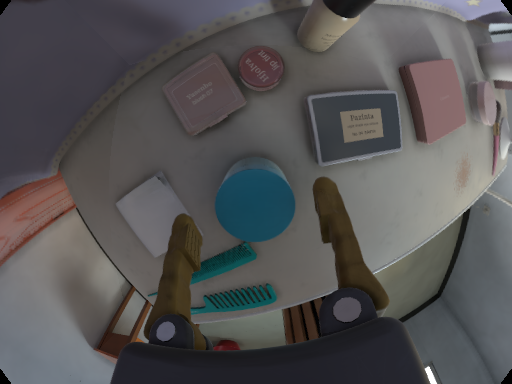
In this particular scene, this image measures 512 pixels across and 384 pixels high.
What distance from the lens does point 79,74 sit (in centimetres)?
7.9

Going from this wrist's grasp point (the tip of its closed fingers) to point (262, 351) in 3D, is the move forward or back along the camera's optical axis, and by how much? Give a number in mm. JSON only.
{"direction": "back", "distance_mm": 101}

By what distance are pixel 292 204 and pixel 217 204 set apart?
55mm

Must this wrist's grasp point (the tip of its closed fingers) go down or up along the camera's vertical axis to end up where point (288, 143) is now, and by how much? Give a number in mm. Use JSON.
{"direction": "up", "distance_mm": 60}

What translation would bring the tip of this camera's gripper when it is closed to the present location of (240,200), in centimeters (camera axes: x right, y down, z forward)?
(-0.9, -0.9, -0.2)

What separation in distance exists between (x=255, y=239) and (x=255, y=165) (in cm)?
5.8

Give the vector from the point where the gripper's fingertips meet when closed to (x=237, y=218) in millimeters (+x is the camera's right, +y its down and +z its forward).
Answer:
(-12, 4, 4)

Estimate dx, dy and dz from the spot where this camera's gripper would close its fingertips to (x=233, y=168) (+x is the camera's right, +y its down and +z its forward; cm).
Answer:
(-1.6, -3.5, 1.6)

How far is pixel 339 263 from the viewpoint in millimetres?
67

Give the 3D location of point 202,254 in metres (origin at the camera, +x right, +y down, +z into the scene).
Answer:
(-0.064, 0.075, 0.211)

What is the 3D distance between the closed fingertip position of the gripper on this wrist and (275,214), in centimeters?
1.6

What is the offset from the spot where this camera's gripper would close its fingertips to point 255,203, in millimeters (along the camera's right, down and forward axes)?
(1, -7, -1)

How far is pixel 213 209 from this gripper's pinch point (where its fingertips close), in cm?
6.9

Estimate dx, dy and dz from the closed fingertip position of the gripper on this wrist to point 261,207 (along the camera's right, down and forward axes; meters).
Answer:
(0.006, -0.004, 0.000)

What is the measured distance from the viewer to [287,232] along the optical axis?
199 mm

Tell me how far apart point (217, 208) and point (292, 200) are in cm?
5.5

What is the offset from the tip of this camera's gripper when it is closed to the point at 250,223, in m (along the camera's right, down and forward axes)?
(-0.002, 0.008, 0.005)

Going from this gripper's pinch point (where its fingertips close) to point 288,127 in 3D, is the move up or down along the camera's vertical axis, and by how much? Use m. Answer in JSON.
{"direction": "up", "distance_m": 0.073}

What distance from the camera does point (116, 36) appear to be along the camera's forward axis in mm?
70

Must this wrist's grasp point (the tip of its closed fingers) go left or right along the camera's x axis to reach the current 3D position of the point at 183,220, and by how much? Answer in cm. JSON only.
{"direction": "left", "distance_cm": 4.9}
